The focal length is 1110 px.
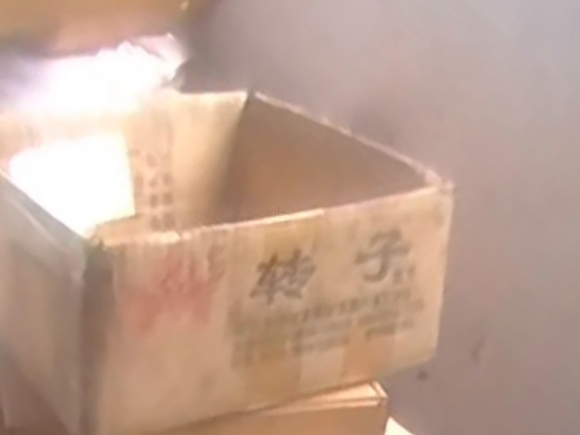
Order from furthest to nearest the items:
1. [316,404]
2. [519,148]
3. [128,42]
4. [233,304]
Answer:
[128,42]
[519,148]
[316,404]
[233,304]

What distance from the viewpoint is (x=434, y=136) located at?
1323mm

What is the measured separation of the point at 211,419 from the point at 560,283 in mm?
596

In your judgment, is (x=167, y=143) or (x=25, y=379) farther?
(x=167, y=143)

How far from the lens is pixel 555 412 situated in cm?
126.1

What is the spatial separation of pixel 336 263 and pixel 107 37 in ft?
2.915

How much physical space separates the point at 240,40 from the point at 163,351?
921 millimetres

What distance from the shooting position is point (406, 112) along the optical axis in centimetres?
137.2

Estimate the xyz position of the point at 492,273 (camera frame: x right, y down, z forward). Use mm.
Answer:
(226, 63, 1256)

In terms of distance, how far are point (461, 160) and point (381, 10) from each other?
0.797 feet

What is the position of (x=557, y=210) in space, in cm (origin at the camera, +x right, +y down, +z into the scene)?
(28.2, -0.7, 119.7)

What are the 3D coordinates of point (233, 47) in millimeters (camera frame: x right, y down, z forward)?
(-79, -236, 1541)

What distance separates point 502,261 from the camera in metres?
1.244

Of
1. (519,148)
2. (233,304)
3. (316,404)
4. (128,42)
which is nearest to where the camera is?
(233,304)

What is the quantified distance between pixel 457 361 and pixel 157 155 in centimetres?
54.5

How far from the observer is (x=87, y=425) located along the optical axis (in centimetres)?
68.4

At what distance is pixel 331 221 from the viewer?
2.342 feet

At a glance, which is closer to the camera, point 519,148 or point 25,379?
point 25,379

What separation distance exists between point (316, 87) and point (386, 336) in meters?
0.758

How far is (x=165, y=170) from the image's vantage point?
0.952 meters

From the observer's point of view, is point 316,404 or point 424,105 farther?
point 424,105

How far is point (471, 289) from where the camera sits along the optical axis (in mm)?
1276

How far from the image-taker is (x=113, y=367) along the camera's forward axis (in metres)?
0.662
